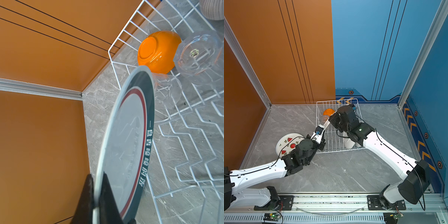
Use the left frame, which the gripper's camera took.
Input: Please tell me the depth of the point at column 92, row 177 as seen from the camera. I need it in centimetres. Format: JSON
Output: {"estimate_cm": 8.7}
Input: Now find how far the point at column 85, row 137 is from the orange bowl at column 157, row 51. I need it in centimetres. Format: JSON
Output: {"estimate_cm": 61.2}
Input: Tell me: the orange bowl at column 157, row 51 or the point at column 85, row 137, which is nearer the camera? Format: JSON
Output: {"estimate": "orange bowl at column 157, row 51"}
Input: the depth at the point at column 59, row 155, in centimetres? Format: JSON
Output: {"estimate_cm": 65.3}
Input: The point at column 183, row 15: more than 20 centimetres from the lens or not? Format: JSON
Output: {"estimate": true}
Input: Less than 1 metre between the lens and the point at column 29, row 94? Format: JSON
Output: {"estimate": true}
